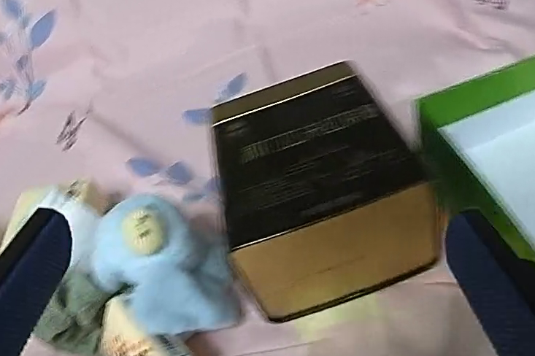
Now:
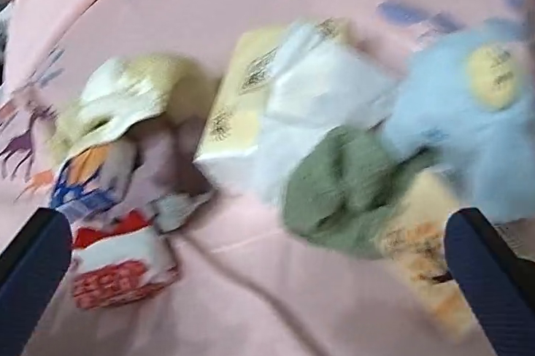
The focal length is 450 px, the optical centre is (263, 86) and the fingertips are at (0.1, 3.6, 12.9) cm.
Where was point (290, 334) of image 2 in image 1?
out of view
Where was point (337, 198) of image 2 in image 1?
[67, 319]
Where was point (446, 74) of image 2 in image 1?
[114, 232]
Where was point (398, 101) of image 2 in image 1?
[93, 252]
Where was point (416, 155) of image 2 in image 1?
[121, 287]
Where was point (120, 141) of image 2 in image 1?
out of view
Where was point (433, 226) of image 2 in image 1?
[119, 338]
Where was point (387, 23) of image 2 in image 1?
[134, 175]
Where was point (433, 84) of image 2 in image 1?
[107, 239]
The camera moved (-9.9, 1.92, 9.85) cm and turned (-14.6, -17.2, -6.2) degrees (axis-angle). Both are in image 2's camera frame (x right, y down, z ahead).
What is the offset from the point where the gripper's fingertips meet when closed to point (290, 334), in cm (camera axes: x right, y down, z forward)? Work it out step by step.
In image 1: out of view, so can't triangulate
Depth ≈ 21.2 cm
Right of the camera ≈ 1.4 cm
Down from the camera ≈ 13.2 cm
From the fingertips = (right, down, depth) - fingertips = (1.4, 13.2, 21.2) - (0.1, 3.6, 12.9) = (1.3, 9.6, 8.3) cm
If I closed now, would that point be between the fingertips? no
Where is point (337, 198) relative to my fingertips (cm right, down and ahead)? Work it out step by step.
In image 1: (67, 319)
Lens distortion: too large to triangulate
Depth ≈ 21.7 cm
Right of the camera ≈ 3.7 cm
Down from the camera ≈ 5.6 cm
From the fingertips = (right, down, depth) - fingertips = (3.7, 5.6, 21.7) - (0.1, 3.6, 12.9) = (3.6, 2.0, 8.8) cm
If I closed now, would that point be between the fingertips? no
